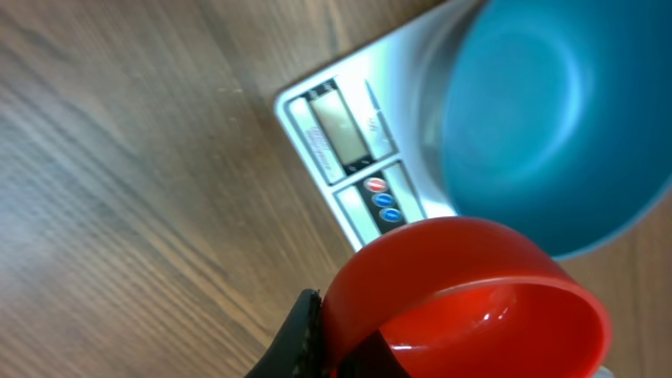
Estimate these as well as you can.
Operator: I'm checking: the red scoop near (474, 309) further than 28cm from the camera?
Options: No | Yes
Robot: No
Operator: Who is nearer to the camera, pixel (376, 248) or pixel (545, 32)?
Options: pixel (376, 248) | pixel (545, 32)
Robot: pixel (376, 248)
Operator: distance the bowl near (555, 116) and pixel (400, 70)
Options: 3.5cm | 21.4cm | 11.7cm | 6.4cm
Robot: 11.7cm
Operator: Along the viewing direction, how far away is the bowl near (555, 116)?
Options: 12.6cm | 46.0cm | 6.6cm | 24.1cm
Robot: 24.1cm
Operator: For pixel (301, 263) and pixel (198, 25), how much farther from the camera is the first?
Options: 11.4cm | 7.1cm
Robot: 7.1cm
